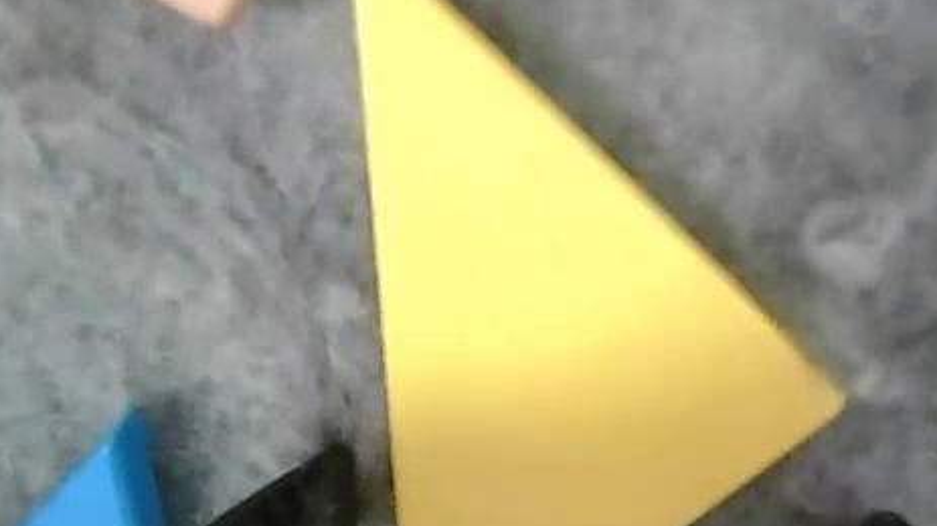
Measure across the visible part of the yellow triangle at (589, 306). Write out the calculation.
True size ~ 3.7 cm
Edges: (383, 323), (744, 295)
Apparent size = sqrt((744 - 383)**2 + (323 - 295)**2) = 362 px
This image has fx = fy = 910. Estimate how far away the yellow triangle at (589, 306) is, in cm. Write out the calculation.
Distance = focal length * true size / apparent size = 910 * 3.7 / 362 = 9.3 cm
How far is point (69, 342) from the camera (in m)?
0.109
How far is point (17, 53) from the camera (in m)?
0.091
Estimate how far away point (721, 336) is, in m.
0.095
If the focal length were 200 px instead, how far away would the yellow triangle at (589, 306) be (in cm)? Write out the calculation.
Distance = focal length * true size / apparent size = 200 * 3.7 / 362 = 2.0 cm
